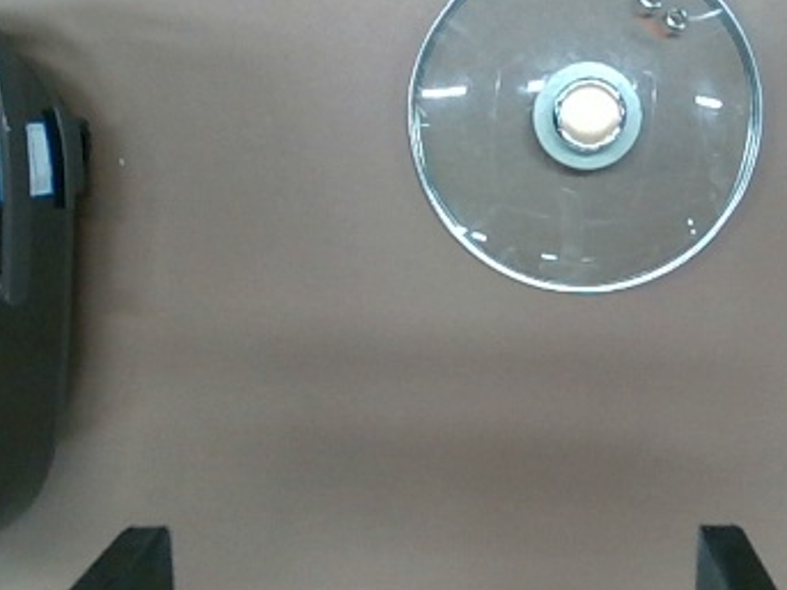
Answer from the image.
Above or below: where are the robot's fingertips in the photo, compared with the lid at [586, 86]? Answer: below
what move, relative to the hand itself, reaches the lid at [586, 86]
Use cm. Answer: right: 7.0 centimetres; up: 10.6 centimetres; forward: 42.8 centimetres
